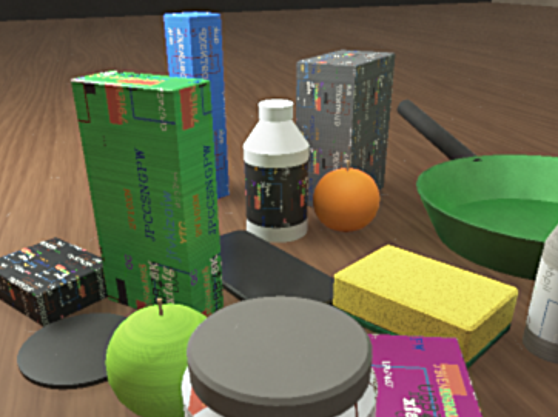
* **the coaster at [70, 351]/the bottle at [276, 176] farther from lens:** The bottle
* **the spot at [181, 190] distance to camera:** 14.5 in
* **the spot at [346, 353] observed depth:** 8.8 in
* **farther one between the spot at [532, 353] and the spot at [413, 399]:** The spot at [532, 353]
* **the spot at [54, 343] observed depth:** 15.1 in
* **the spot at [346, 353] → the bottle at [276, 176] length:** 12.4 in
